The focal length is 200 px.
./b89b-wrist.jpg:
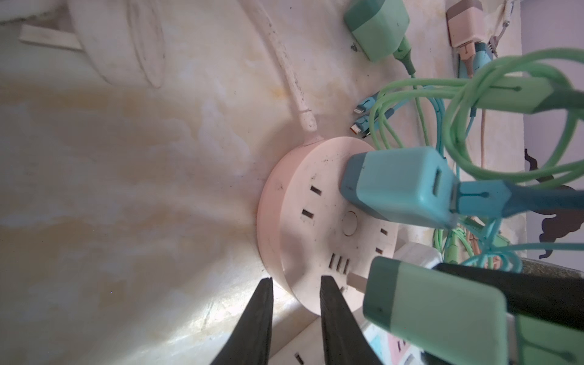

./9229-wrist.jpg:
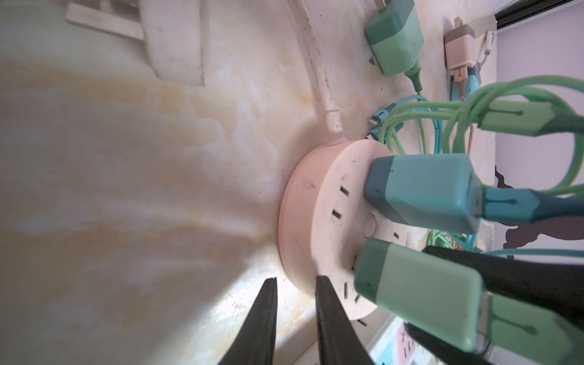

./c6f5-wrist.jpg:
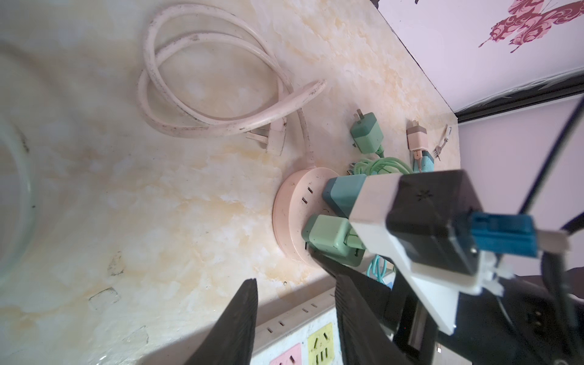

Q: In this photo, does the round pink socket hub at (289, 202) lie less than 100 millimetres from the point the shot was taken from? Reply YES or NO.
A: NO
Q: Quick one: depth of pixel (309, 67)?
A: 272 millimetres
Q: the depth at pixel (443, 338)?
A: 133 millimetres
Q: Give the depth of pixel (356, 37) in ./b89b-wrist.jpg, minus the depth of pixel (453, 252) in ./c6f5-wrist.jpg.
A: 86 millimetres
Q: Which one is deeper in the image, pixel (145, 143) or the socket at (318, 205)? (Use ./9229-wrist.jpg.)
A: the socket at (318, 205)
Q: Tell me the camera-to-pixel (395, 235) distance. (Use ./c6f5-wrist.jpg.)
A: 87 millimetres
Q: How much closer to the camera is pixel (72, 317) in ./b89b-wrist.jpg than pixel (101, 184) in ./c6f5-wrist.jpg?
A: 54 millimetres
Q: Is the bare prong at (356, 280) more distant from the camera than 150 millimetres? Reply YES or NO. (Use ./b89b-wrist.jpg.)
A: NO
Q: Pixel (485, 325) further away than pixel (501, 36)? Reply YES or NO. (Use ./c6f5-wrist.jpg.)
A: NO
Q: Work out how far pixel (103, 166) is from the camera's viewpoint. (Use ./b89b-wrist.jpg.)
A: 86 millimetres
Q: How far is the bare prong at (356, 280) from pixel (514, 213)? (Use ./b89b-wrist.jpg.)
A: 77 millimetres
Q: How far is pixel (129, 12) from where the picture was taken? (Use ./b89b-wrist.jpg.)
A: 63 millimetres
